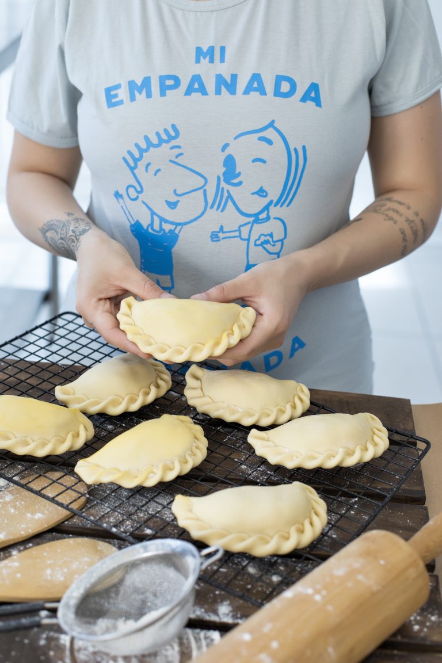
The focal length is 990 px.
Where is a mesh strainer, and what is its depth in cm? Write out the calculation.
Location: (135, 596)
Edges: (68, 633), (221, 549)
Size in pixels = √((221 − 68)² + (633 − 549)²) = 175 px
Actual size ≈ 13.5 cm
Depth = focal length × actual size ÷ size in pixels = 990 × 13.5 ÷ 175 = 76.4 cm
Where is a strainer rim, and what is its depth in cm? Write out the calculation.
Location: (113, 566)
Edges: (58, 620), (197, 550)
Size in pixels = √((197 − 58)² + (620 − 550)²) = 156 px
Actual size ≈ 12.0 cm
Depth = focal length × actual size ÷ size in pixels = 990 × 12.0 ÷ 156 = 76.2 cm
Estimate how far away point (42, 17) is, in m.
1.105
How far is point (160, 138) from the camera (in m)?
1.093
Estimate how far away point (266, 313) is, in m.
1.009
